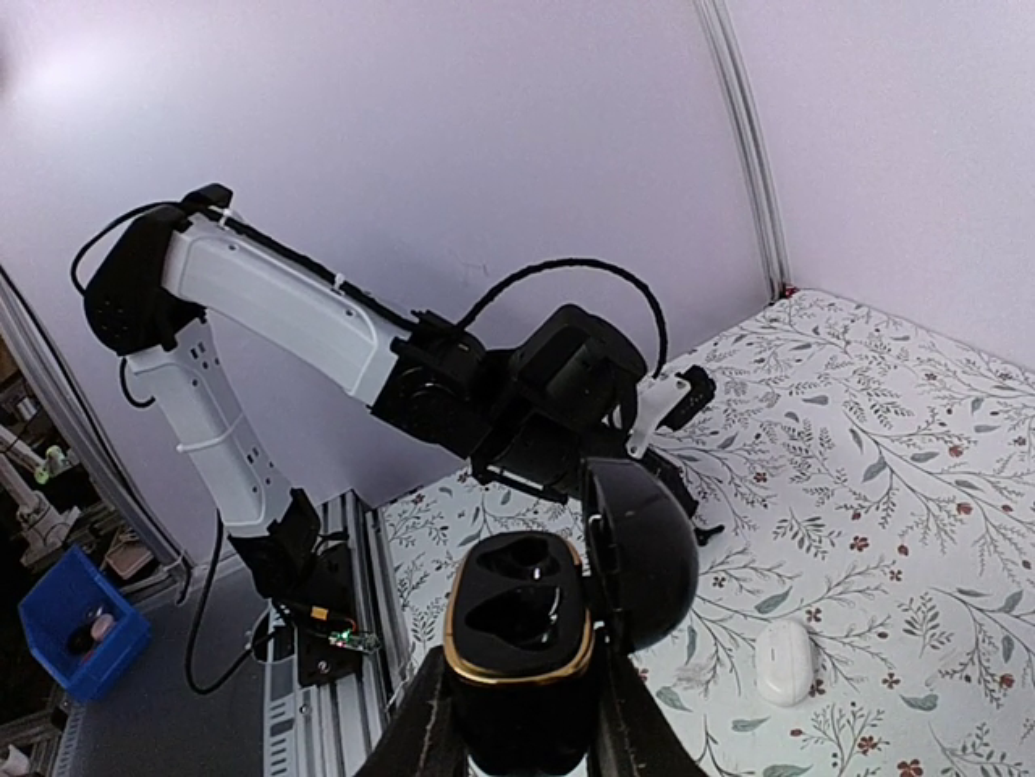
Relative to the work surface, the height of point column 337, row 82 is 19.1 inches.
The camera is 14.9 inches above the work surface.
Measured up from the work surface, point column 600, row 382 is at 8.1 inches.
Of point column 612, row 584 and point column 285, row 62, point column 285, row 62 is higher.
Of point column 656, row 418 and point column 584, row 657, point column 584, row 657 is higher.
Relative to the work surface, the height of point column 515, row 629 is 12.2 inches.
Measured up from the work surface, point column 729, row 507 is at 0.0 inches.
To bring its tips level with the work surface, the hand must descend 11.5 inches.
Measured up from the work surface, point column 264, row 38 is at 22.6 inches.
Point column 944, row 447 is 0.0 inches above the work surface.
